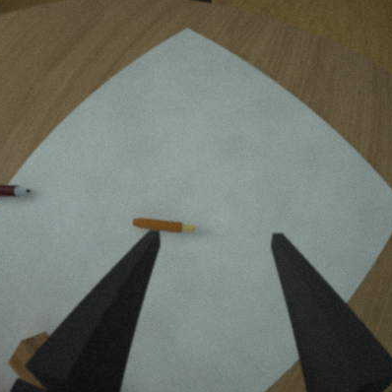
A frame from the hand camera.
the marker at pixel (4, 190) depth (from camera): 8.2 in
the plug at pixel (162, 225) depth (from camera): 7.4 in
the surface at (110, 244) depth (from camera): 7.7 in
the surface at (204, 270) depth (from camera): 7.3 in
